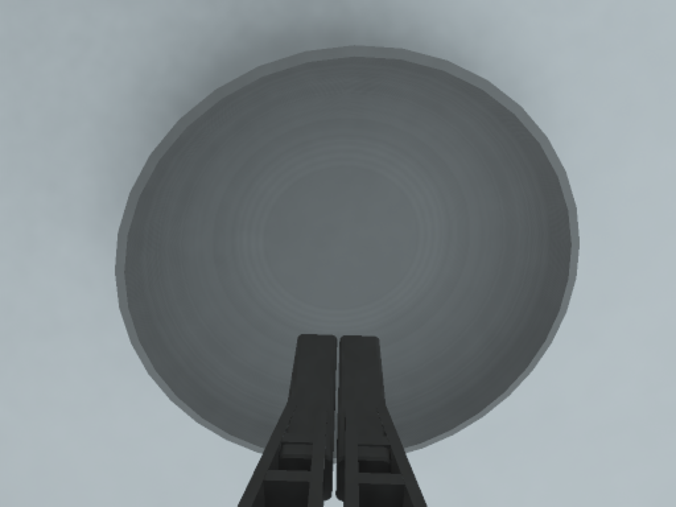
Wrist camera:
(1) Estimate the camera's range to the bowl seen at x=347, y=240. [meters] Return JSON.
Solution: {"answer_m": 0.222}
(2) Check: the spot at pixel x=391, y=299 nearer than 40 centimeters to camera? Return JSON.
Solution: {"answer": true}
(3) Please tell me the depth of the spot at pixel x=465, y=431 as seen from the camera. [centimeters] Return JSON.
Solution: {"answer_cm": 27.9}
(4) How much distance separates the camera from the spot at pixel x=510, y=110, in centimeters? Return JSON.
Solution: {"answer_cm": 15.9}
